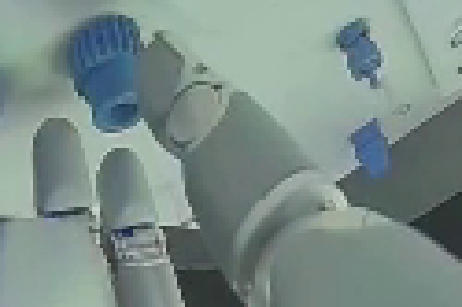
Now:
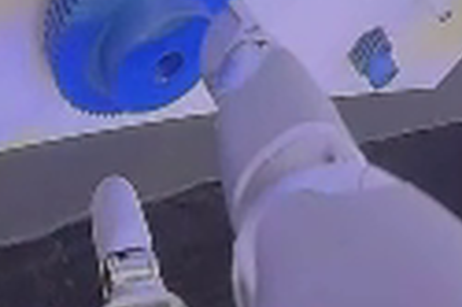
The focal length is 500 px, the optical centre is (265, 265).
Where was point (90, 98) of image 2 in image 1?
out of view
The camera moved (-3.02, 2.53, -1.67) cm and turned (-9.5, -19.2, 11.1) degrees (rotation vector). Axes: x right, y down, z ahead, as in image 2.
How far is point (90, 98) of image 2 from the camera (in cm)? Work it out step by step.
In image 1: out of view, so can't triangulate
Estimated depth ≈ 14.4 cm
